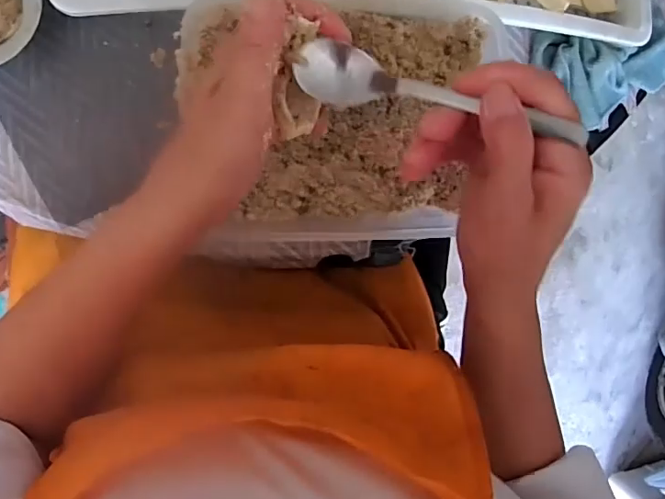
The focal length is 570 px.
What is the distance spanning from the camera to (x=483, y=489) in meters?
0.248

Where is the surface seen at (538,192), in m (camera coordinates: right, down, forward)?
(0.096, -0.025, 0.248)

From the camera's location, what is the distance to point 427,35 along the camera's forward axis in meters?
0.364

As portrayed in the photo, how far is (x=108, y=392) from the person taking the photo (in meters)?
0.293

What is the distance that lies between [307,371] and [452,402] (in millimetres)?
83

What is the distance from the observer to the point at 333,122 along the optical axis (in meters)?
0.370

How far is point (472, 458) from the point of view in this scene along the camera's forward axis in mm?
264

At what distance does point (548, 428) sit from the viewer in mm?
359

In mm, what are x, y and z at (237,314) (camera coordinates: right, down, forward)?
(-65, 45, 383)

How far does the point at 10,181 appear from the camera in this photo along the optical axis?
1.140ft

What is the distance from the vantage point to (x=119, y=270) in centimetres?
26.0

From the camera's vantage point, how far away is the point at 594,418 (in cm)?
144.4

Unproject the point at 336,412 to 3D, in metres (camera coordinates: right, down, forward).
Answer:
(0.004, 0.084, 0.285)
